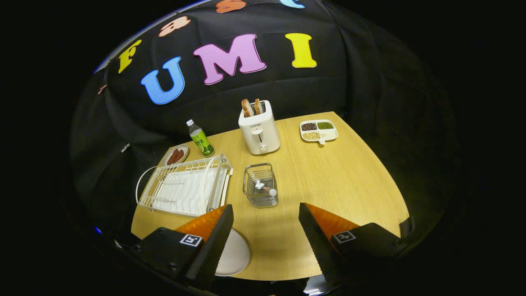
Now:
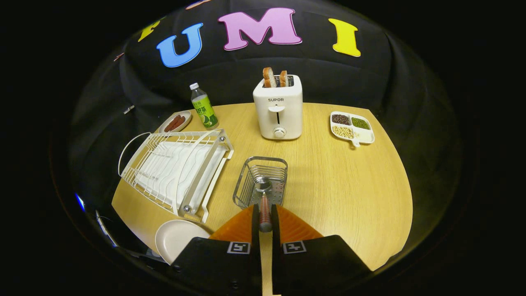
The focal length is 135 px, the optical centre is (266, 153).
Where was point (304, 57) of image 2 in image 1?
[271, 80]
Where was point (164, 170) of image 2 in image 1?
[180, 194]
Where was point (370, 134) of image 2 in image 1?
[333, 131]
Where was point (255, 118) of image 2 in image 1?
[243, 141]
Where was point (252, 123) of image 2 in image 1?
[241, 145]
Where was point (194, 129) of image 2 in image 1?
[196, 158]
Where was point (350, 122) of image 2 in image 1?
[316, 127]
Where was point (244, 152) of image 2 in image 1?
[241, 168]
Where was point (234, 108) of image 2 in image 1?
[223, 136]
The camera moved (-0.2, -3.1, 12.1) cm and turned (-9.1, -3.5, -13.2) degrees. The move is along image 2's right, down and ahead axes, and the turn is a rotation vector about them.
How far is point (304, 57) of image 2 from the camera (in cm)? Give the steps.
Same point in image 1: (271, 80)
Lens distortion: too large to triangulate
Estimated depth: about 42.7 cm
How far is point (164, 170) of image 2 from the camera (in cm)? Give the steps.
Same point in image 1: (180, 194)
Lens distortion: too large to triangulate
Estimated depth: about 34.9 cm
